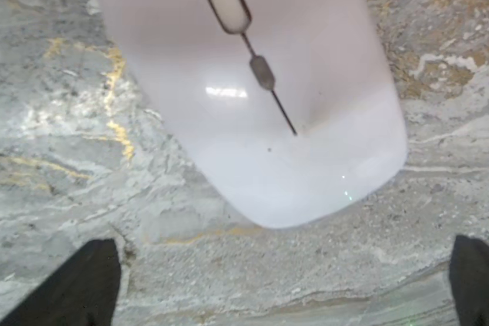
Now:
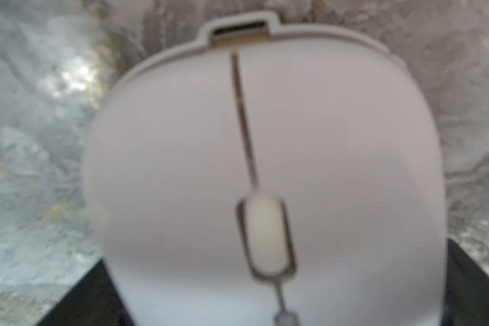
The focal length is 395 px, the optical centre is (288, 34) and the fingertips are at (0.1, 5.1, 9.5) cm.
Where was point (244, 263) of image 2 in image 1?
[214, 20]
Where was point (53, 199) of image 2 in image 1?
[53, 33]
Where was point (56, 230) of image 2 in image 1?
[55, 69]
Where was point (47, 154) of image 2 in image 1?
out of view
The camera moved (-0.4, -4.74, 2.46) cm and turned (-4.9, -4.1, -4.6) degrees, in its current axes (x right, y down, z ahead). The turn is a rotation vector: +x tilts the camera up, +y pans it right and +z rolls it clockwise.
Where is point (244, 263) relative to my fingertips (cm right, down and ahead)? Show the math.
Same point in image 1: (214, 20)
Lens distortion: small
With the camera's turn undone = (214, 20) rotated by (4.9, 4.1, 4.6) degrees = (245, -18)
Disparity in y = -18 - 263 = -281 px
Pixels from centre = -18 - 34 = -52 px
Depth = (focal length * move down - pixels from centre * move ahead) / disparity = (395 * (-4.74) - (-52) * 2.46) / (-281) = (-1872.3 - (-127.92)) / (-281) = -1744.38 / (-281) = 6.2 cm
Right of the camera ~ -0.7 cm
Down from the camera ~ 3.3 cm
Offset = (right, down, depth) - fingertips = (-0.7, 3.3, 6.2) - (0.1, 5.1, 9.5) = (-0.8, -1.8, -3.3) cm
Between the fingers? no
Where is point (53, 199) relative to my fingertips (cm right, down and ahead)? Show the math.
Same point in image 1: (53, 33)
Lens distortion: small
With the camera's turn undone = (53, 33) rotated by (4.9, 4.1, 4.6) degrees = (91, -17)
Disparity in y = -17 - 199 = -216 px
Pixels from centre = -17 - 34 = -51 px
Depth = (focal length * move down - pixels from centre * move ahead) / disparity = (395 * (-4.74) - (-51) * 2.46) / (-216) = (-1872.3 - (-125.46)) / (-216) = -1746.84 / (-216) = 8.1 cm
Right of the camera ~ -4.8 cm
Down from the camera ~ 3.1 cm
Offset = (right, down, depth) - fingertips = (-4.8, 3.1, 8.1) - (0.1, 5.1, 9.5) = (-4.9, -2.0, -1.4) cm
Between the fingers? no
